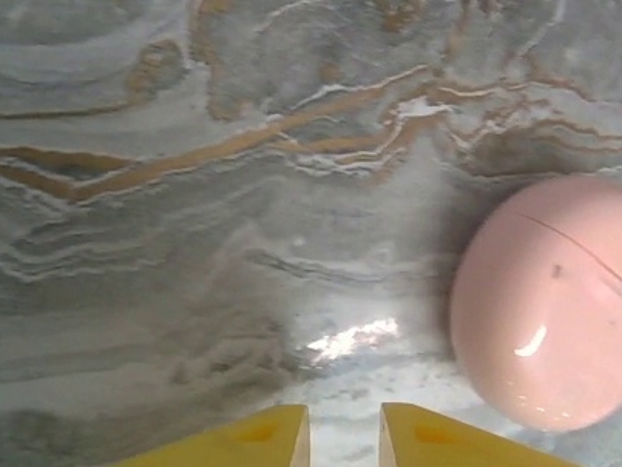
Relative to the camera, is pixel [398, 284] farther off than the marble table near [111, 68]? Answer: Yes.
Looking at this photo, what's the depth of pixel [45, 436]? Reply in plain English. Answer: From the viewpoint of this photo, pixel [45, 436] is 9.0 cm away.
If I drew a straight line from the closed pink charging case near [565, 301] to pixel [398, 284], how long would it be? Reply in plain English. Answer: The distance from the closed pink charging case near [565, 301] to pixel [398, 284] is 2.9 cm.
How far is the closed pink charging case near [565, 301] from where the picture was taken? Reply in plain English. Answer: The closed pink charging case near [565, 301] appears at a camera distance of 10.3 cm.
Work out how far pixel [445, 65] is from the camera's viewpoint. Reply in plain English. Answer: The scene depth at pixel [445, 65] is 10.8 cm.
How far back from the lens is pixel [346, 147]? Reply in plain English. Answer: From where the picture was taken, pixel [346, 147] is about 10.2 cm away.
